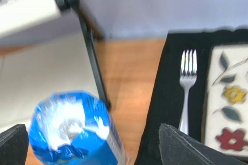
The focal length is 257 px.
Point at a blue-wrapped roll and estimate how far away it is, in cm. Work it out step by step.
Pixel: (78, 139)
Edge pixels: (38, 159), (114, 127)
Apparent size = √((114 - 38)² + (159 - 127)²) = 82 px
Real size ≈ 10.0 cm
Depth = focal length · real size / apparent size = 257 · 10.0 / 82 = 31.3 cm
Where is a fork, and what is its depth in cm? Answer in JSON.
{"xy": [186, 80], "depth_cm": 43.8}
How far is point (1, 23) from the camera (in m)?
0.312
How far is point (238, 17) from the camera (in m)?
0.470
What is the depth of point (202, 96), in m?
0.410
